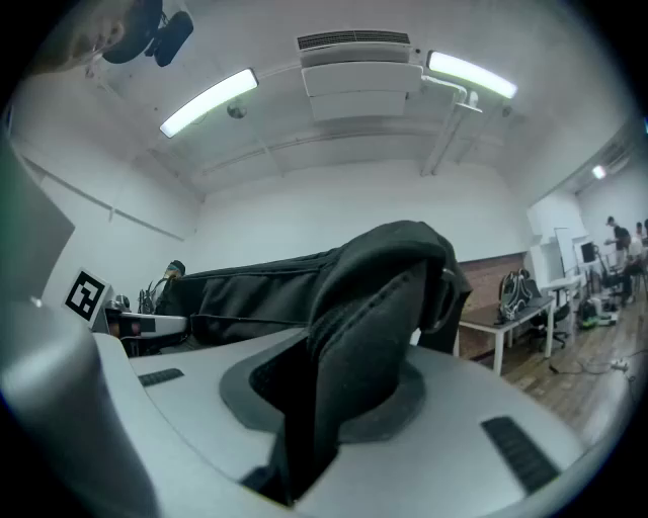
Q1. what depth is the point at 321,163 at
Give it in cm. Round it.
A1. 201cm

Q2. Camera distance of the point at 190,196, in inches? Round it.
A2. 81in

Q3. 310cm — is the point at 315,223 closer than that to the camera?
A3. yes

